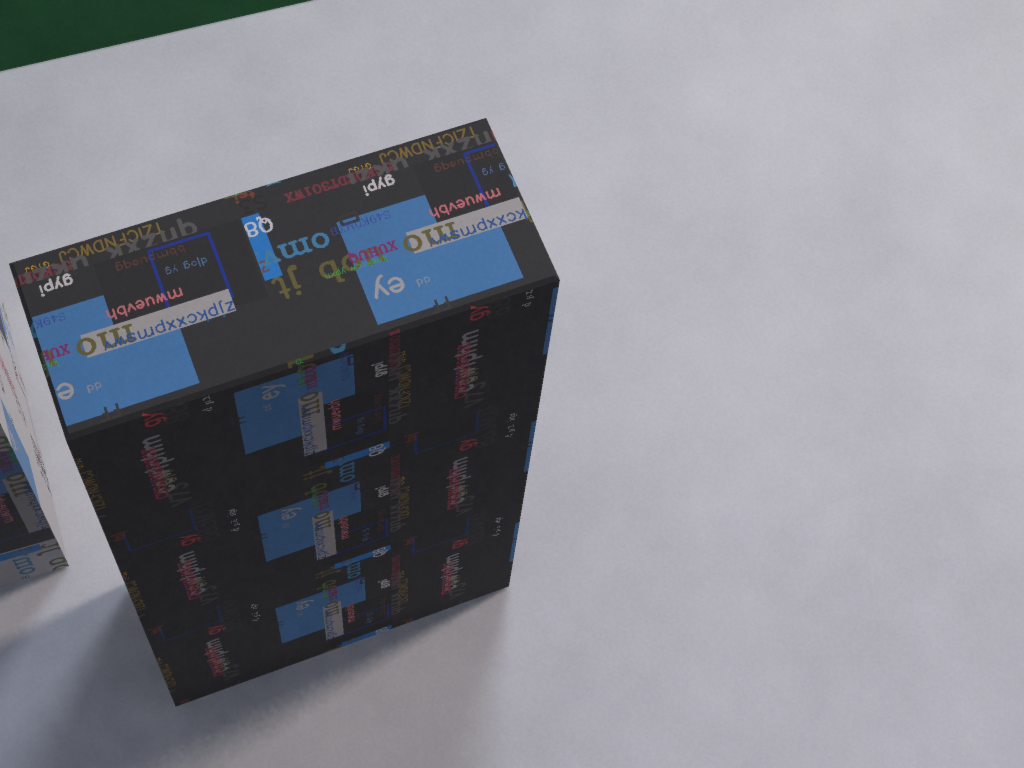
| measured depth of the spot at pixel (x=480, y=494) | 40.0 cm. |
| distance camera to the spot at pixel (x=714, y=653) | 46.5 cm. |
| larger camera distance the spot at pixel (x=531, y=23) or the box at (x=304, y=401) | The spot at pixel (x=531, y=23). |
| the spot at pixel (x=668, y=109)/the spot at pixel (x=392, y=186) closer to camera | The spot at pixel (x=392, y=186). |
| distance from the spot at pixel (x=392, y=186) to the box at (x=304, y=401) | 4.1 cm. |
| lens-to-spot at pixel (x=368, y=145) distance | 52.2 cm. |
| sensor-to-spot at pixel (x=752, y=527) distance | 48.0 cm. |
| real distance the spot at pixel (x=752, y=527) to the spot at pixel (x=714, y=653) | 3.6 cm. |
